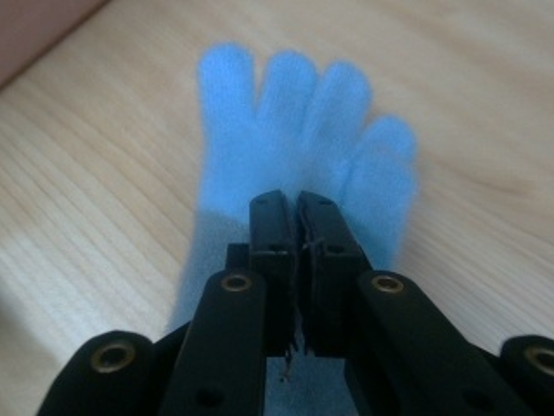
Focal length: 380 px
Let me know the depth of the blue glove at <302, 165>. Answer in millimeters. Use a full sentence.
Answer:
The blue glove at <302, 165> lies at roughly 155 mm from the camera.
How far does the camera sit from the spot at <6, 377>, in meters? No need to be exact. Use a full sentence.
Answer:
Measured from the camera, the spot at <6, 377> is 0.13 m away.
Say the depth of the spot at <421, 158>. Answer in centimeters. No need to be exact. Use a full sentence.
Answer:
Relative to the camera, the spot at <421, 158> sits at a depth of 16 cm.
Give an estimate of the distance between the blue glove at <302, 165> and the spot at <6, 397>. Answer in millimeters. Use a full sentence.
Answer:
The 3D distance between the blue glove at <302, 165> and the spot at <6, 397> comes to 143 mm.
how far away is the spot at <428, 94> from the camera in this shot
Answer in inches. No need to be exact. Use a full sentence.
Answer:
The estimated depth of the spot at <428, 94> from the camera is 7 in.
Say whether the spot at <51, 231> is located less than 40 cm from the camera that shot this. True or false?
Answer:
true
